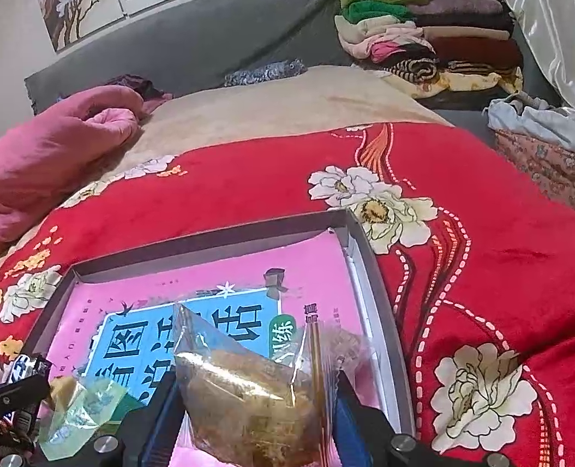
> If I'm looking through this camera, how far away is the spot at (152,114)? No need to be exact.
Roughly 1.48 m.
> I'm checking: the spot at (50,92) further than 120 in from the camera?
no
